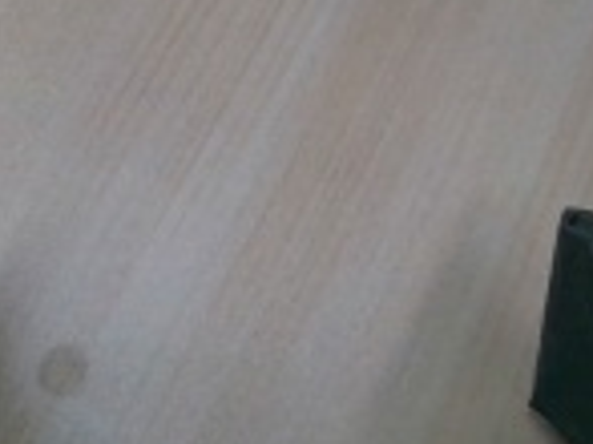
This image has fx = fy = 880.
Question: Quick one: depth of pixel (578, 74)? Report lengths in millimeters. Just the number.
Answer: 127

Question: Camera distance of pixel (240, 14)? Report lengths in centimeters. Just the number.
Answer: 12.7

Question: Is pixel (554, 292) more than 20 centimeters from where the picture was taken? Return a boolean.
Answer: False

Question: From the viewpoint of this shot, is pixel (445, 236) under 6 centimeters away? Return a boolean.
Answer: False

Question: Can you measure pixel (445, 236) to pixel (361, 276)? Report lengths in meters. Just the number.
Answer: 0.012

